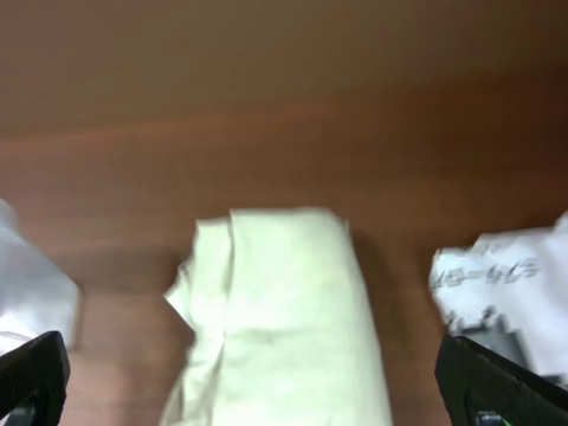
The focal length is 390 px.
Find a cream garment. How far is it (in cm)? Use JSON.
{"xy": [269, 297], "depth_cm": 28.9}
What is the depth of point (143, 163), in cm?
45.4
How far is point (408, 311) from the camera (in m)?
0.33
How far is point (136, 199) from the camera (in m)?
0.43
